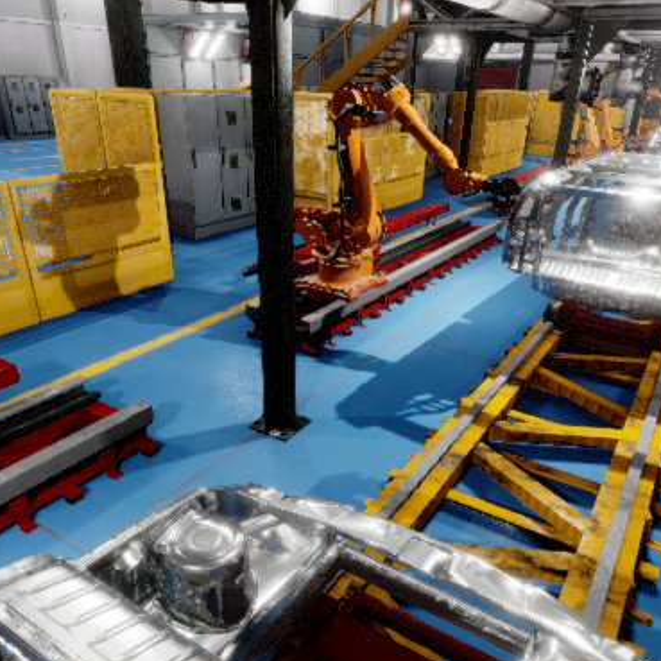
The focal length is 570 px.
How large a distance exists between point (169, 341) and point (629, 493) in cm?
456

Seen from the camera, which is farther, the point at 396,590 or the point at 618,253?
the point at 618,253

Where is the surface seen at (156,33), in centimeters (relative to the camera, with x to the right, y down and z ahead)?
(-745, -1257, 2653)

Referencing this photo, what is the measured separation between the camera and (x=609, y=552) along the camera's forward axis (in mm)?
2997

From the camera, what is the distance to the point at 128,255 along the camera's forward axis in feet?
24.3

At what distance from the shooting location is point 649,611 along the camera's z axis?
2.94 metres

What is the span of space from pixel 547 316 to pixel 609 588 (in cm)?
372

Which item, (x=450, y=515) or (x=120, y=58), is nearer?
(x=450, y=515)

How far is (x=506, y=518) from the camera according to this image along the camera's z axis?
139 inches

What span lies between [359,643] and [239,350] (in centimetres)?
399

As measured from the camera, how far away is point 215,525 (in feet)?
6.56

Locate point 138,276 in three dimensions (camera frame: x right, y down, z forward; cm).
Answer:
(-248, -65, 761)

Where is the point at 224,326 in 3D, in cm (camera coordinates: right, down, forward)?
(-119, 0, 654)

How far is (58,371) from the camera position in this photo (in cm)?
543

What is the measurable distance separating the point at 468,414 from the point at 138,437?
2499mm

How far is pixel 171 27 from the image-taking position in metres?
27.0

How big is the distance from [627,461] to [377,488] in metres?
1.76

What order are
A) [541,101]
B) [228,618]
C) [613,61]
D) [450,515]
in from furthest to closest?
1. [613,61]
2. [541,101]
3. [450,515]
4. [228,618]

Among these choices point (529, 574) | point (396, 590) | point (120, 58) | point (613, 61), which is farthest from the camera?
point (613, 61)

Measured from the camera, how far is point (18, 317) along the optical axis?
634 cm

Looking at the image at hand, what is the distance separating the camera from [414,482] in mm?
3542

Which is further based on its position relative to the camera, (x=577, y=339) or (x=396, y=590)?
(x=577, y=339)

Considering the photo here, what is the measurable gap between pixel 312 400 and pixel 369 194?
2.27 metres
